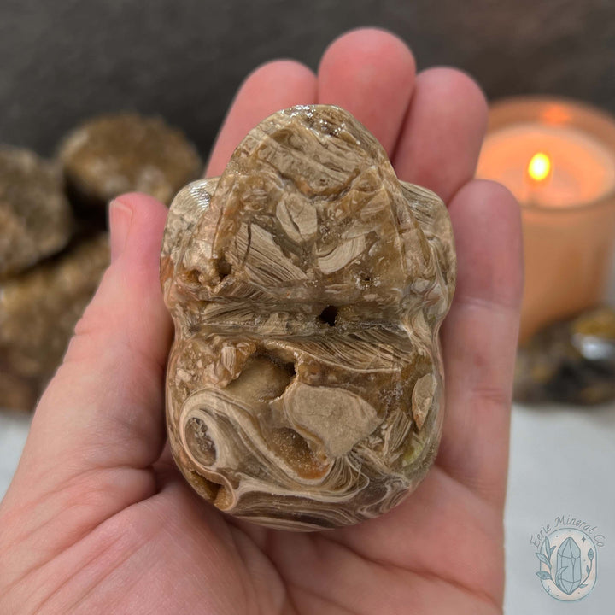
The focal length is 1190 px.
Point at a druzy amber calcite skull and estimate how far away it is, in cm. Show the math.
Position in the image: (307, 327)
Endpoints: (301, 529), (314, 105)
Span in the image = sqrt((314 - 301)^2 + (529 - 105)^2) = 424 px
Physical span ≈ 7.7 cm
Distance from the camera = focal length * physical span / span in the image = 1190 * 7.7 / 424 = 21.6 cm
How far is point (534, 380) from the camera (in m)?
0.32
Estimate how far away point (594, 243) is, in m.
0.30
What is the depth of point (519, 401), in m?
0.32
